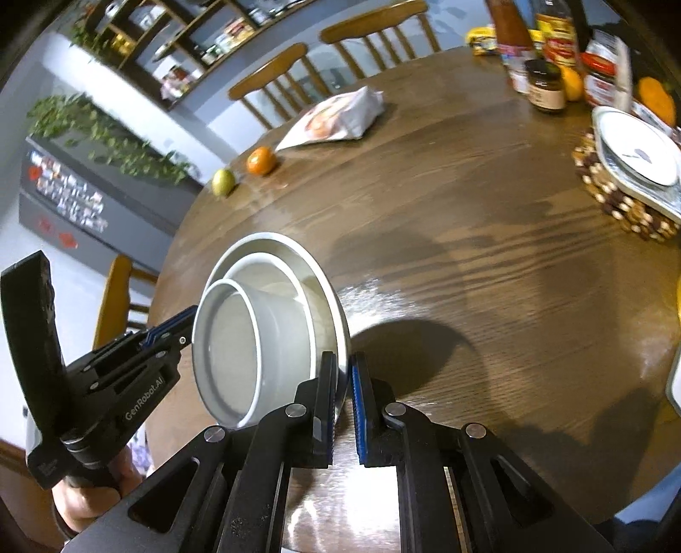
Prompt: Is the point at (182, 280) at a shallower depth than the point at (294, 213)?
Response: No

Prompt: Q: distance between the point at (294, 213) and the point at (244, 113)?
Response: They're about 129.4cm apart.

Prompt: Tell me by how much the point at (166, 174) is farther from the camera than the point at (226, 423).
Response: The gap is 100.2cm.

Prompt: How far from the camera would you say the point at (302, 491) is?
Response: Its depth is about 20.4cm.

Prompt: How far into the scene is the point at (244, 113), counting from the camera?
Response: Around 117.8cm.

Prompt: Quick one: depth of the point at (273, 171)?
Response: It's roughly 47.4cm from the lens.

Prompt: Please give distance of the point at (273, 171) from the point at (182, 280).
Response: Estimated: 30.6cm.

